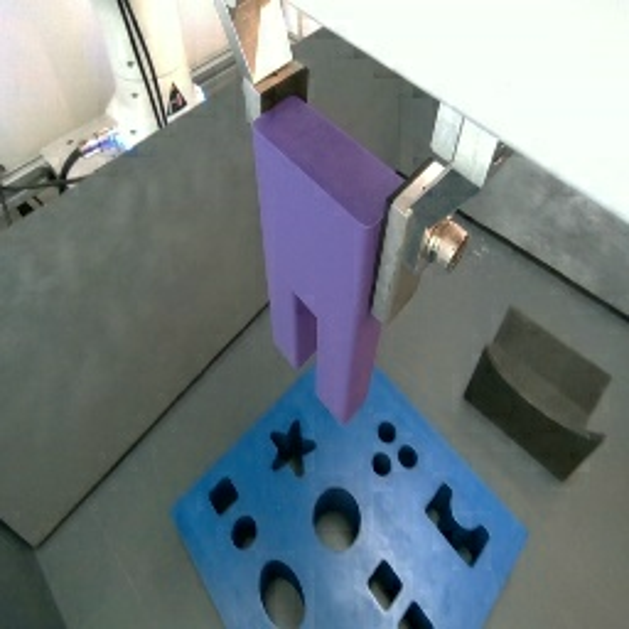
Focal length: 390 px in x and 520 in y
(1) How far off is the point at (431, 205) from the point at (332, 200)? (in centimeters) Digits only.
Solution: 3.0
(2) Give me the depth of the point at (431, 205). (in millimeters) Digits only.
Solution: 104
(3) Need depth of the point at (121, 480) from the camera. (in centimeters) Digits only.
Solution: 41.5
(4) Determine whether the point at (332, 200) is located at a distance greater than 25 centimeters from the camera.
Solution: no
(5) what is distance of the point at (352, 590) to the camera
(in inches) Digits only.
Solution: 12.5
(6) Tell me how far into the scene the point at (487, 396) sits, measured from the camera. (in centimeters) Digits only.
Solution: 43.1
